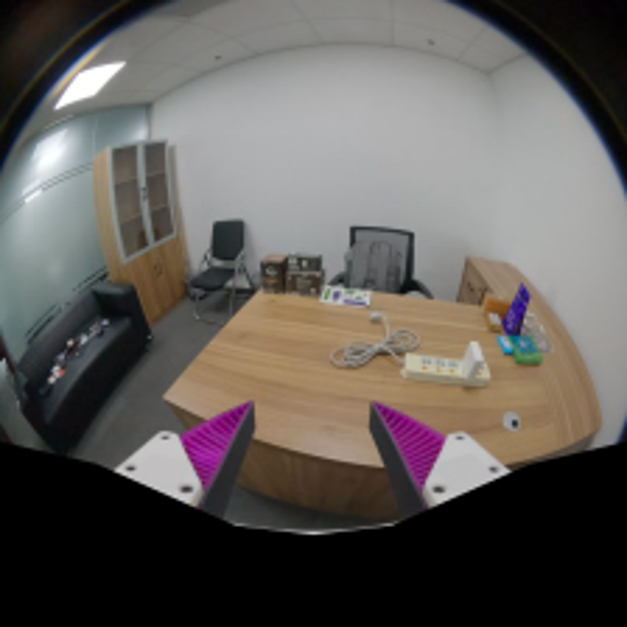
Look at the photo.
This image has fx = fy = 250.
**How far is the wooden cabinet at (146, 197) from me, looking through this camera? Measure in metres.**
Around 1.612 metres

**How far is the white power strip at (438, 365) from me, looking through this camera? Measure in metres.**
Around 0.595 metres

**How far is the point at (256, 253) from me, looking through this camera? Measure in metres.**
Around 2.229 metres

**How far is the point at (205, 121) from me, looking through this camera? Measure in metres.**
Around 1.543 metres

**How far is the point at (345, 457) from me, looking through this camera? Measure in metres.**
Around 0.434 metres

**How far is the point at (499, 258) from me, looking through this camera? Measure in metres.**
Around 1.582 metres

